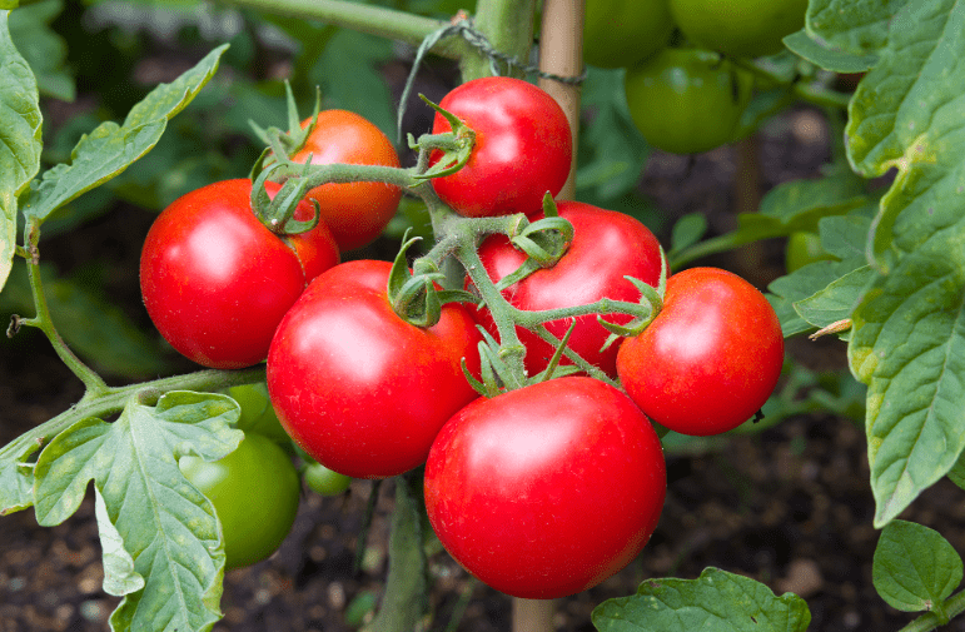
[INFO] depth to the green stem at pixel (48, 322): 0.370 metres
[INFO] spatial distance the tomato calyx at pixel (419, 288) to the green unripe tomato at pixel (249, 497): 0.140 metres
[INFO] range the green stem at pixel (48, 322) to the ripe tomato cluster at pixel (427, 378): 0.131 metres
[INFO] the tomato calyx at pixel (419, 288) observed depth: 0.335 metres
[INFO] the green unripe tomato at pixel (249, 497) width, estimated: 0.044 metres
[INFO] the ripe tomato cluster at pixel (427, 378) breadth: 0.186 metres
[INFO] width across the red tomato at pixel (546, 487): 0.068 metres
